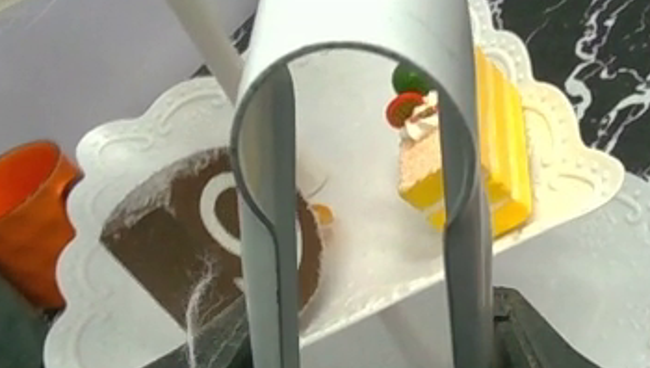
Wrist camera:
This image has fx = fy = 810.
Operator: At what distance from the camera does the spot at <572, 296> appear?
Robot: 373 mm
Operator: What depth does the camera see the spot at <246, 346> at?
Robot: 111 mm
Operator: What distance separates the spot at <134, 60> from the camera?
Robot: 790 mm
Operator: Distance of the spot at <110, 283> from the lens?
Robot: 309 mm
